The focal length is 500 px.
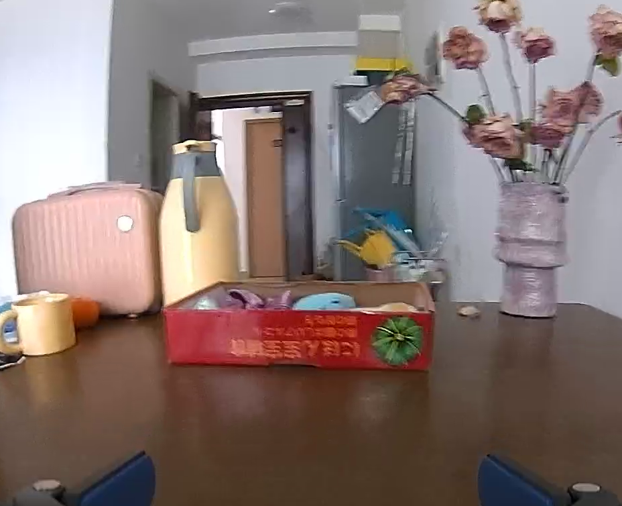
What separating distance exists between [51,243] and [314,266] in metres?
4.26

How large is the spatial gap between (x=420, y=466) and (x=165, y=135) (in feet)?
14.29

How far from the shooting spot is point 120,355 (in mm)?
633

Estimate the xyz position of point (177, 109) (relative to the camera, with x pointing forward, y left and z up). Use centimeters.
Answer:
(440.8, 121.9, 135.9)

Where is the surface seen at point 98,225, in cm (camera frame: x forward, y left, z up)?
(83.8, 37.8, 5.9)

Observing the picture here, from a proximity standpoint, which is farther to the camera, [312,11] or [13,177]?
[312,11]

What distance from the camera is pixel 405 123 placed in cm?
327.6

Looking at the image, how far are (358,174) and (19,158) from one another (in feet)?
7.54

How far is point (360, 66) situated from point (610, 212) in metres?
2.86

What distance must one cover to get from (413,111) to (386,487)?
3.22 meters

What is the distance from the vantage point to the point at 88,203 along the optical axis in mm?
835

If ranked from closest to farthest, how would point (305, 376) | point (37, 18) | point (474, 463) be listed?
point (474, 463)
point (305, 376)
point (37, 18)

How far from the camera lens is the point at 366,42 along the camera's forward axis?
385.3 centimetres

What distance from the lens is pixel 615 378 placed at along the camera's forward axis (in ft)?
1.62

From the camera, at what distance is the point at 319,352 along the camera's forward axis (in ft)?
1.83

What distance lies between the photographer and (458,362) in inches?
22.73

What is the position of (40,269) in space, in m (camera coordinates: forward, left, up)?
(0.842, 0.507, -0.013)

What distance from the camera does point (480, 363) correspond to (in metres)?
0.57

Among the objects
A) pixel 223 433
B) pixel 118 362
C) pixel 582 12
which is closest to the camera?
pixel 223 433

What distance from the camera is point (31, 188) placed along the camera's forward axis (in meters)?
2.92

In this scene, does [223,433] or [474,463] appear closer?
[474,463]

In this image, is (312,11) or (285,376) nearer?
(285,376)

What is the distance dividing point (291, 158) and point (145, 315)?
4.29m
